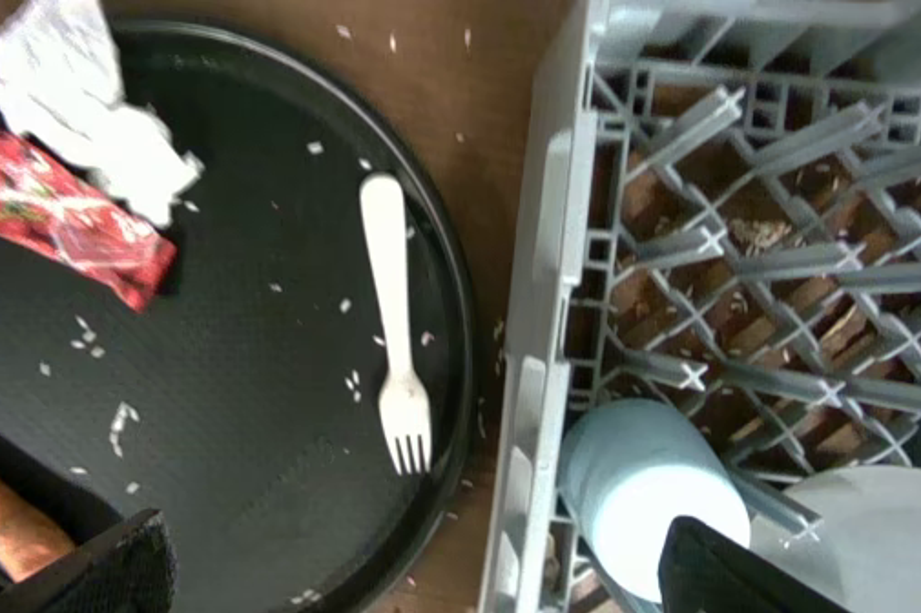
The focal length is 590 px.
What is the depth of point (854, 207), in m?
0.314
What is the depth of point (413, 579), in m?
0.333
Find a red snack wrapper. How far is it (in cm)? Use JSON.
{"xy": [10, 190], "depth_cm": 32.3}
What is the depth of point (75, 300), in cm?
33.4
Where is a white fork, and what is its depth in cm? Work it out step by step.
Pixel: (403, 404)
Opposite edges: (382, 173), (410, 473)
Apparent size = sqrt((410 - 382)**2 + (473 - 173)**2) = 301 px
Physical size ~ 16.2 cm
Distance from the camera = focal length * physical size / apparent size = 590 * 16.2 / 301 = 31.8 cm
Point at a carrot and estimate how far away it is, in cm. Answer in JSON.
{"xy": [26, 540], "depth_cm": 31.3}
